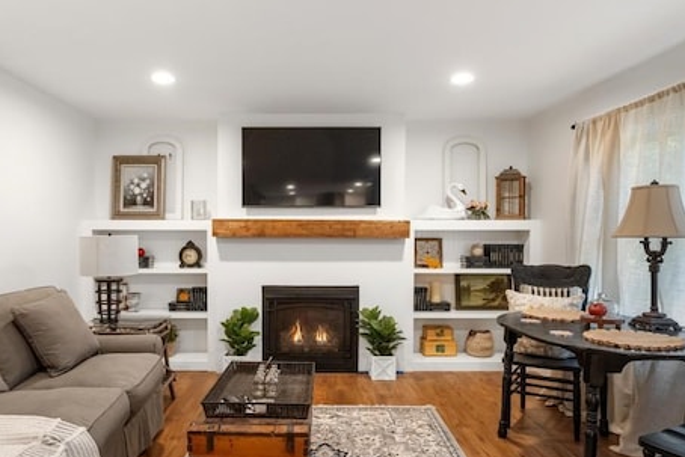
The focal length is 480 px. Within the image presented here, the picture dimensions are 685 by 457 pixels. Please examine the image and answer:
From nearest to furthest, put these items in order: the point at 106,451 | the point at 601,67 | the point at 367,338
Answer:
the point at 106,451 → the point at 601,67 → the point at 367,338

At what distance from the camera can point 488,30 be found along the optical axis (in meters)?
2.80

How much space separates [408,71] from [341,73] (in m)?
0.46

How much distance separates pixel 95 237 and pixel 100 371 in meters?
1.18

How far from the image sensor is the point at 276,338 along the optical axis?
4425 millimetres

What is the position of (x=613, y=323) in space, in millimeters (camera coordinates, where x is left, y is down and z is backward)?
(-1436, 513, -2676)

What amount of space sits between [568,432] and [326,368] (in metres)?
2.02

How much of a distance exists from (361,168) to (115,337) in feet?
8.44

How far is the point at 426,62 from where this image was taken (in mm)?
3273

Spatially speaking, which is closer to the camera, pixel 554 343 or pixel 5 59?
pixel 554 343

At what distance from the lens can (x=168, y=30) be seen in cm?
266

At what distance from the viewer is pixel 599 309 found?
282 cm

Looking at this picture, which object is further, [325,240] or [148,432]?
[325,240]

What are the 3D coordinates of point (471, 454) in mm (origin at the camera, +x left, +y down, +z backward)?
(-757, 1349, -2870)

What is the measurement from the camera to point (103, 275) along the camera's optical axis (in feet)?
11.0

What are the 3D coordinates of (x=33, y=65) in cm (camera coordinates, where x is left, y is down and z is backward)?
(210, -111, -312)

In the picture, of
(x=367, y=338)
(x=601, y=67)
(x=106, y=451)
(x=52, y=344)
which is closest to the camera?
(x=106, y=451)

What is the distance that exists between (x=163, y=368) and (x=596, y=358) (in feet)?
8.03

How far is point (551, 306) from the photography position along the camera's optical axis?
3.28m

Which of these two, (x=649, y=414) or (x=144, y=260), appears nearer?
(x=649, y=414)

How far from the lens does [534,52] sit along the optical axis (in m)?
3.15

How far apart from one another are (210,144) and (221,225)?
951mm

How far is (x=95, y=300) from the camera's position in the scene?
4.27m
